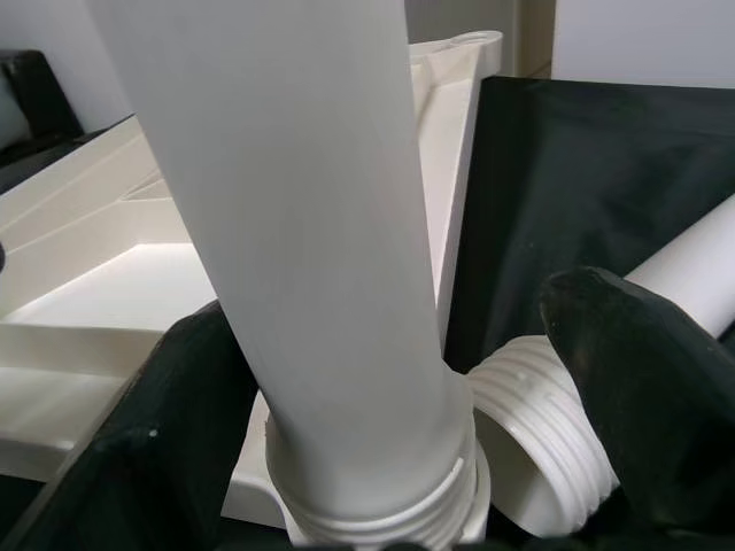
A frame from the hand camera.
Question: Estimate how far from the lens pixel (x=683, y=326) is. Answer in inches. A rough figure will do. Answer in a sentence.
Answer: Measured from the camera, pixel (x=683, y=326) is 3 in away.

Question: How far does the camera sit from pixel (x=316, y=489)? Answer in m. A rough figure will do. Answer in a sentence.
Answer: Pixel (x=316, y=489) appears at a camera distance of 0.08 m.

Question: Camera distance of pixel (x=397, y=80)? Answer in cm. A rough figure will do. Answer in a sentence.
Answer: Pixel (x=397, y=80) has a depth from the camera of 6 cm.

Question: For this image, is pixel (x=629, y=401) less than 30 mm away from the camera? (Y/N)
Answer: N

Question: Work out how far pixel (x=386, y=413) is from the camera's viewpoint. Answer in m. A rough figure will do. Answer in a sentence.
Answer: Measured from the camera, pixel (x=386, y=413) is 0.07 m away.

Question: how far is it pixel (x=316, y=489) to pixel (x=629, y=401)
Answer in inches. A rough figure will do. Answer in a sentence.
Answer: Measured point to point, pixel (x=316, y=489) and pixel (x=629, y=401) are 2 in apart.

